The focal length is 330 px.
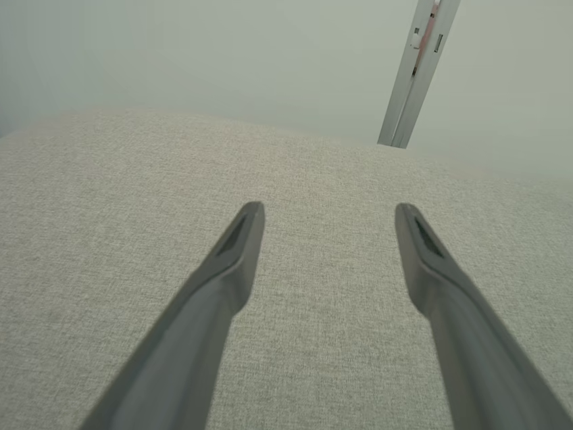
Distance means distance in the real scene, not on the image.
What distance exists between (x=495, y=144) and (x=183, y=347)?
878mm

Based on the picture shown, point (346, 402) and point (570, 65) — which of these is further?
point (570, 65)

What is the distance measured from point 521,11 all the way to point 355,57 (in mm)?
337

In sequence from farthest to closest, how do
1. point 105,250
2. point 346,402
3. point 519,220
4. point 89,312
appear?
point 519,220 → point 105,250 → point 89,312 → point 346,402

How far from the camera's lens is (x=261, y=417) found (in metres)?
0.178

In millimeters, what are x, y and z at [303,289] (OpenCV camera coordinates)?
(13, 52, 236)

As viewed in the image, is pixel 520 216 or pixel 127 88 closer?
pixel 520 216

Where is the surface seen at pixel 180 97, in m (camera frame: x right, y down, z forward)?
(-0.244, -0.273, 0.767)

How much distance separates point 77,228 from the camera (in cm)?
26.0

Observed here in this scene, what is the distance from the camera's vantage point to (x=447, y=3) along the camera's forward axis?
0.583 meters

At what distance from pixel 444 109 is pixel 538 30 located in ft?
0.762

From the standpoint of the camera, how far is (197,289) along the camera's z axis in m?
0.075

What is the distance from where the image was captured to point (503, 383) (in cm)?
5.3

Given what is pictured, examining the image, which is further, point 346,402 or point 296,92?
point 296,92

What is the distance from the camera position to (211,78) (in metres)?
0.732

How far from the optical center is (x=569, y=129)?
693 millimetres

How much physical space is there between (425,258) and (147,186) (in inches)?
11.07

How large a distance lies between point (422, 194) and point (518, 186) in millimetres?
167

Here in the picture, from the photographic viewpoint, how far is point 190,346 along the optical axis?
6.5 cm

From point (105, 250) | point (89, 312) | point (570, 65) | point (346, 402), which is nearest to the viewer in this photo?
point (346, 402)

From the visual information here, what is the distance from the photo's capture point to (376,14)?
2.009ft

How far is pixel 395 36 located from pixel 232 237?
697mm

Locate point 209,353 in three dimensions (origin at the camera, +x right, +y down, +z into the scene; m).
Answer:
(-0.015, 0.028, 0.070)
